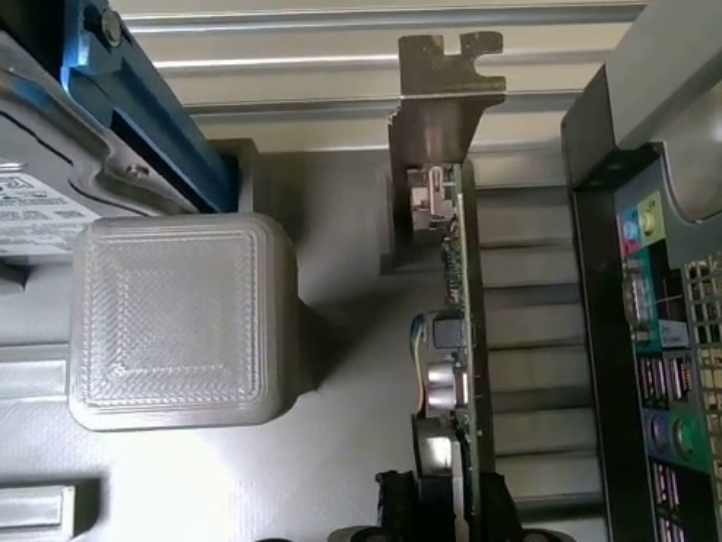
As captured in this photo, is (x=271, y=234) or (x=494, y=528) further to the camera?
(x=494, y=528)

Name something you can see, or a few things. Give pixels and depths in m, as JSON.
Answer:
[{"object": "edge-on gpu", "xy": [456, 342], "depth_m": 0.133}]

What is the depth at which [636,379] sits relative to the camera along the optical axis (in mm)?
197

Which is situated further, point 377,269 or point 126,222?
point 377,269

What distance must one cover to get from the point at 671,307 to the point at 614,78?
2.90 inches

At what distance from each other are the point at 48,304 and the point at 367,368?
12.0 cm

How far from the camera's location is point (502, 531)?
105mm

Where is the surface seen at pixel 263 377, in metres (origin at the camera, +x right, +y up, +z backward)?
(-0.012, -0.014, -0.075)

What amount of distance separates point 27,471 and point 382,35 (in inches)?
8.49

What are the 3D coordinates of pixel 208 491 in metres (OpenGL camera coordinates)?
(-0.054, -0.079, -0.207)

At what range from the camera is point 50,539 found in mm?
196

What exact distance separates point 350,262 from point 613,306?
9.8 centimetres

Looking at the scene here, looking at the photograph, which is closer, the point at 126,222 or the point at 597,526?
the point at 126,222

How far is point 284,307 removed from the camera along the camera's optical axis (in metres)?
0.079

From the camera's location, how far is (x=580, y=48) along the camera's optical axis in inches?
9.39

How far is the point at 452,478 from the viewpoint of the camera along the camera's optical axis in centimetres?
12.1

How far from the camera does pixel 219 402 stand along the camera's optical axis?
0.245 feet

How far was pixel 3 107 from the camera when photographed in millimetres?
97
